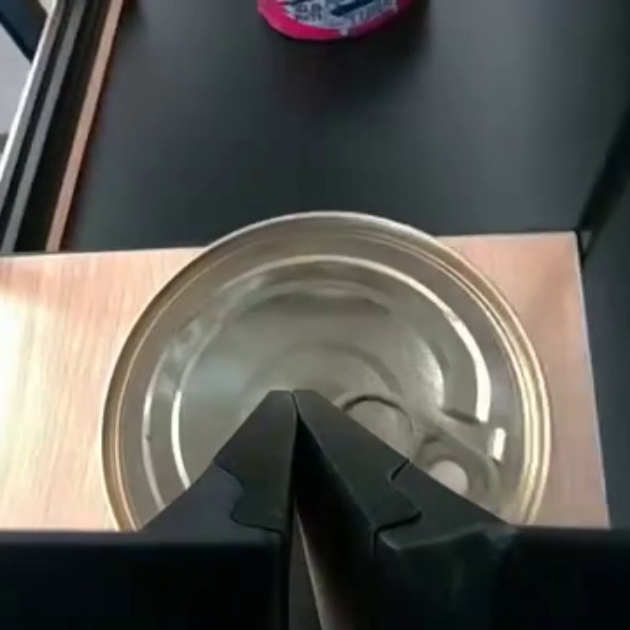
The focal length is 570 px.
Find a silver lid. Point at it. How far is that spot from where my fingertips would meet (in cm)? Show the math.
Where the fingertips would meet: pixel (297, 420), depth ≈ 11.0 cm
Silver lid: pixel (329, 305), depth ≈ 11.6 cm
Ahead = object depth − fingertip depth = 11.6 − 11.0 = 0.6 cm
Right of the fingertips ≈ 0.7 cm
Down from the fingertips ≈ -2.2 cm
Straight-line distance = √(ahead² + right² + down²) = √(0.6² + 0.7² + (-2.2)²) = 2.4 cm
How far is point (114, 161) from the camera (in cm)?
27.2
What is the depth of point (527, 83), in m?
0.22
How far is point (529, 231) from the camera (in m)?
0.20
